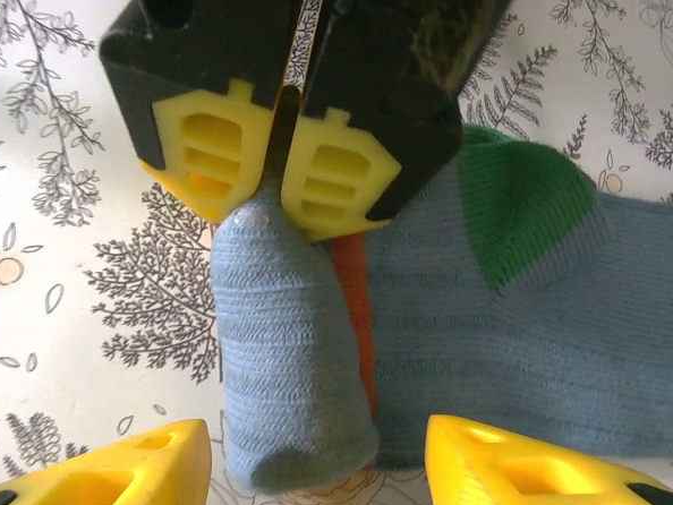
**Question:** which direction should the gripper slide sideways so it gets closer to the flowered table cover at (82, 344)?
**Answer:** left

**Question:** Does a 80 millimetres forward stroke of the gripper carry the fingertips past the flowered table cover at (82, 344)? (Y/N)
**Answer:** Y

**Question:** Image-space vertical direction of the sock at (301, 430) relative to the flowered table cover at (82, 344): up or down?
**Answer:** down

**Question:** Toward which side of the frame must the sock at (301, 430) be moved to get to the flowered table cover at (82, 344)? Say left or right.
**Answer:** left

